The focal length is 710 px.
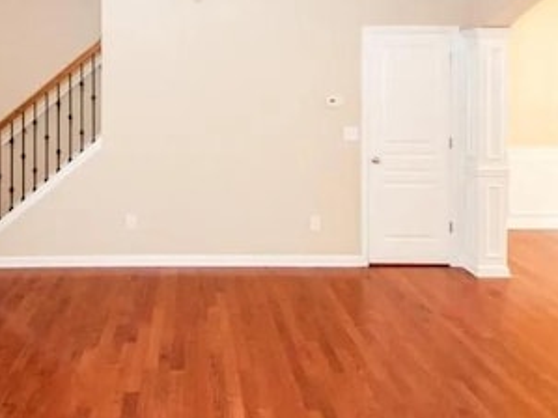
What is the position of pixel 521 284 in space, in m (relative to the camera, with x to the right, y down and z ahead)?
(1.92, 0.59, 5.99)

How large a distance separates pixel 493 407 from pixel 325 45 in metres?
3.54

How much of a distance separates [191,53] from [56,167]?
7.48ft

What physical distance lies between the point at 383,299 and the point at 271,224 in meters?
1.30

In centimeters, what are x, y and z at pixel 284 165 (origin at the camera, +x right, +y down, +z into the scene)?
(4, -39, 626)

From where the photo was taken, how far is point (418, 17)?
20.5 ft

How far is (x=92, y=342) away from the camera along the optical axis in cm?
432

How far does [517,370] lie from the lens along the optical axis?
13.6ft

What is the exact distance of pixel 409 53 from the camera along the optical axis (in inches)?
248

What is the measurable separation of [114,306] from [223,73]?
2.25 meters

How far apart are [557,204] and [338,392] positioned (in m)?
5.50

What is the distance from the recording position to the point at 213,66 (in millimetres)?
6082

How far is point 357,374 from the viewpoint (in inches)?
157

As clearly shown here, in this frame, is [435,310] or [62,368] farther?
[435,310]

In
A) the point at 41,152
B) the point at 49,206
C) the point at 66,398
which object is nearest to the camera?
the point at 66,398

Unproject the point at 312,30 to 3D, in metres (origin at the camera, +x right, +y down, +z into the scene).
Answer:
(0.29, -1.55, 6.17)

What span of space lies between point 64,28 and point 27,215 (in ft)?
8.07

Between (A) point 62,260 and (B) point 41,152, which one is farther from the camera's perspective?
(B) point 41,152

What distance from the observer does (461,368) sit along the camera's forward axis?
4145 mm

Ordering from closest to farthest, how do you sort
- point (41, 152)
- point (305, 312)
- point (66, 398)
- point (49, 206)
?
point (66, 398), point (305, 312), point (49, 206), point (41, 152)

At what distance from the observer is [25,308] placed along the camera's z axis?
4.94m

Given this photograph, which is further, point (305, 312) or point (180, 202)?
point (180, 202)

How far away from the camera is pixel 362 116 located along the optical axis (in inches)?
248
